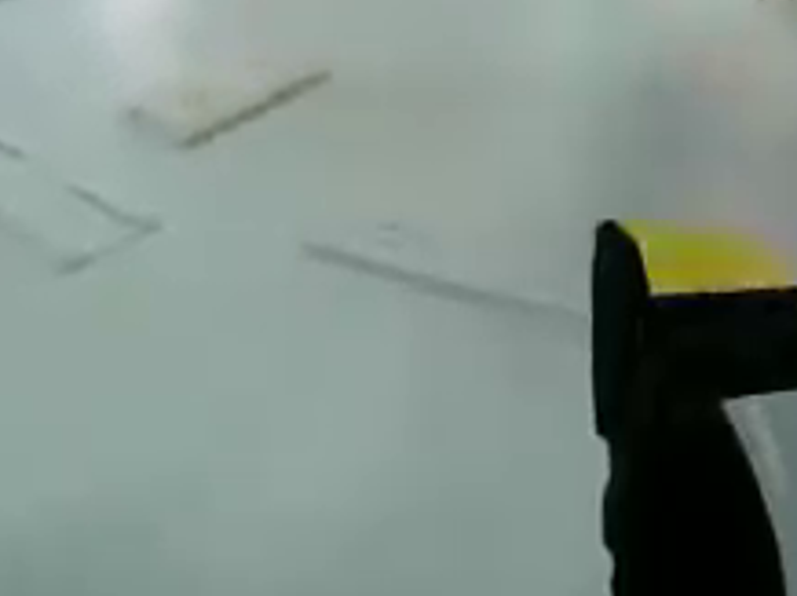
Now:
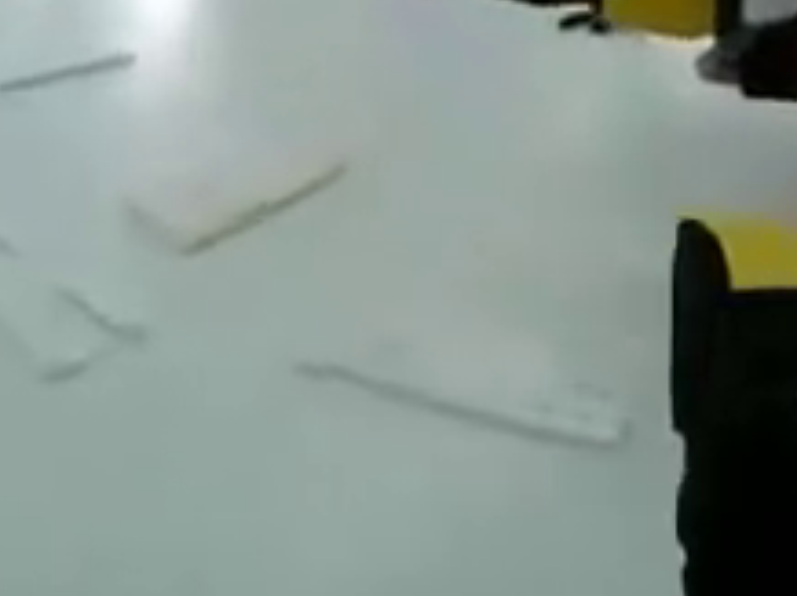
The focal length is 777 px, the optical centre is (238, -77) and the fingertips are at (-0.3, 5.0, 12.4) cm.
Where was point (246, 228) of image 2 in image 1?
[242, 123]
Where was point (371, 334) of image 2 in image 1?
[370, 220]
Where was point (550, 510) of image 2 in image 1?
[538, 392]
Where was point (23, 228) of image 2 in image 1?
[25, 131]
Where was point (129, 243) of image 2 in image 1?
[129, 140]
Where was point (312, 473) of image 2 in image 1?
[314, 356]
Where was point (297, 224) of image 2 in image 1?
[291, 119]
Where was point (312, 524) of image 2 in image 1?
[315, 405]
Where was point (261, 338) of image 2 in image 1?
[265, 225]
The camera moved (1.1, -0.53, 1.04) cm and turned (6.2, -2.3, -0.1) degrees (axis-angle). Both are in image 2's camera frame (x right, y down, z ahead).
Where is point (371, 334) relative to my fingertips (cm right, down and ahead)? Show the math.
Same point in image 1: (370, 220)
Lens distortion: too large to triangulate
Depth: about 23.1 cm
Right of the camera: about 4.4 cm
Down from the camera: about 13.8 cm
Offset = (right, down, depth) - fingertips = (4.4, 13.8, 23.1) - (-0.3, 5.0, 12.4) = (4.7, 8.8, 10.7) cm
Is that point where the fingertips would close? no
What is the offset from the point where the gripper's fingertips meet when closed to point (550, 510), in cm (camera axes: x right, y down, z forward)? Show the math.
Same point in image 1: (538, 392)
Lens distortion: too large to triangulate
Depth: about 13.7 cm
Right of the camera: about 7.6 cm
Down from the camera: about 14.3 cm
Offset = (right, down, depth) - fingertips = (7.6, 14.3, 13.7) - (-0.3, 5.0, 12.4) = (7.9, 9.3, 1.3) cm
Is that point where the fingertips would close? no
